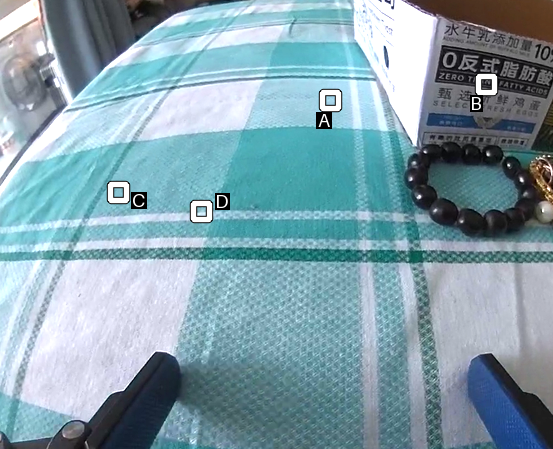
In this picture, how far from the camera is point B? 14.6 cm.
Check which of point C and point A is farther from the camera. Point A.
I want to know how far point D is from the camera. 16.4 cm.
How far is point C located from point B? 21.2 cm.
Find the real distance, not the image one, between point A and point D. 12.4 cm.
